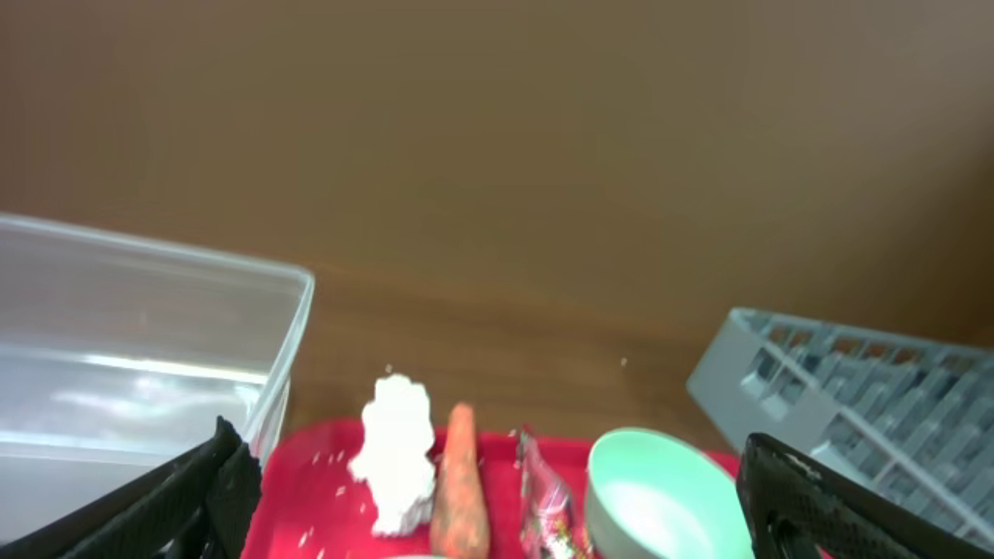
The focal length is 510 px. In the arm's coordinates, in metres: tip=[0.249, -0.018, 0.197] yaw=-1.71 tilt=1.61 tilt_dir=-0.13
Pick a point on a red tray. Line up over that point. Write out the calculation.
Red tray: pixel (316, 513)
Spot straight below the gripper: below the picture
Offset right in the picture ≈ -0.057 m
Offset up in the picture ≈ 0.150 m
Picture right, in the arm's axes = (cos(yaw), sin(yaw)) = (cos(-1.71), sin(-1.71)) = (-0.139, -0.990)
Picture up, in the arm's axes = (-sin(yaw), cos(yaw)) = (0.990, -0.139)
Move = offset right × picture right + offset up × picture up = -0.057 × (-0.139, -0.990) + 0.150 × (0.990, -0.139) = (0.156, 0.036) m
Target = tip + move = (0.249, -0.018) + (0.156, 0.036) = (0.405, 0.018) m
Length of the move = √(0.156² + 0.036²) = 0.160 m
Lined up before moving (within 0.02 m)? 0.160 ≥ 0.02, so no
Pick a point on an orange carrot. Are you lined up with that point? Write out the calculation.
Orange carrot: pixel (460, 527)
Spot straight below the gripper: below the picture
Offset right in the picture ≈ 0.027 m
Offset up in the picture ≈ 0.132 m
Picture right, in the arm's axes = (cos(yaw), sin(yaw)) = (cos(-1.71), sin(-1.71)) = (-0.139, -0.990)
Picture up, in the arm's axes = (-sin(yaw), cos(yaw)) = (0.990, -0.139)
Move = offset right × picture right + offset up × picture up = 0.027 × (-0.139, -0.990) + 0.132 × (0.990, -0.139) = (0.127, -0.045) m
Target = tip + move = (0.249, -0.018) + (0.127, -0.045) = (0.376, -0.063) m
Length of the move = √(0.127² + (-0.045)²) = 0.135 m
Lined up (within 0.02 m)? 0.135 ≥ 0.02, so no
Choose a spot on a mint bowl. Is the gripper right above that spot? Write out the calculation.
Mint bowl: pixel (663, 510)
Spot straight below the gripper: below the picture
Offset right in the picture ≈ 0.187 m
Offset up in the picture ≈ 0.203 m
Picture right, in the arm's axes = (cos(yaw), sin(yaw)) = (cos(-1.71), sin(-1.71)) = (-0.139, -0.990)
Picture up, in the arm's axes = (-sin(yaw), cos(yaw)) = (0.990, -0.139)
Move = offset right × picture right + offset up × picture up = 0.187 × (-0.139, -0.990) + 0.203 × (0.990, -0.139) = (0.175, -0.213) m
Target = tip + move = (0.249, -0.018) + (0.175, -0.213) = (0.424, -0.231) m
Length of the move = √(0.175² + (-0.213)²) = 0.276 m
Lined up (within 0.02 m)? 0.276 ≥ 0.02, so no
